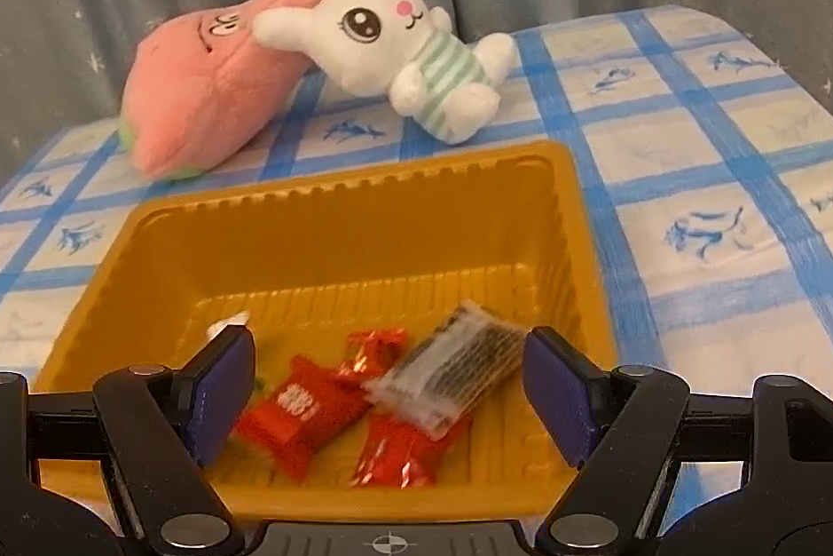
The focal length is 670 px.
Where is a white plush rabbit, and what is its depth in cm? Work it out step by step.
Pixel: (391, 64)
Opposite edges: (307, 7), (500, 101)
Span in pixels = sqrt((500 - 307)^2 + (101 - 7)^2) = 215 px
Actual span ≈ 16.0 cm
Distance from the camera = focal length * actual span / span in pixels = 670 * 16.0 / 215 = 49.9 cm
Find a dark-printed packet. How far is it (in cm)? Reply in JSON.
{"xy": [451, 366], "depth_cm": 28.8}
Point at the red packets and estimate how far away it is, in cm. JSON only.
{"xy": [302, 410], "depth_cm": 29.5}
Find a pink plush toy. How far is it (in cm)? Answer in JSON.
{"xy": [205, 91], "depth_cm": 51.2}
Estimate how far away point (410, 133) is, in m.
0.556
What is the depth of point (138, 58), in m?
0.551
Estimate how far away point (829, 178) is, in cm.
36.5
